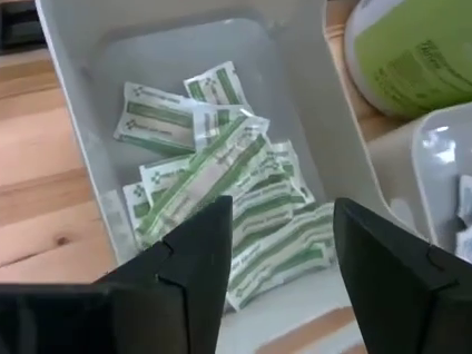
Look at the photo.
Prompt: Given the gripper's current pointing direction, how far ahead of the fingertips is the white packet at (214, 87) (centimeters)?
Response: 12.4 cm.

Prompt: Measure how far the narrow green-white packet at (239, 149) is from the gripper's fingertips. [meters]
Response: 0.100 m.

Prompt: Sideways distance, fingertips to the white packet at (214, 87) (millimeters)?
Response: 34 mm left.

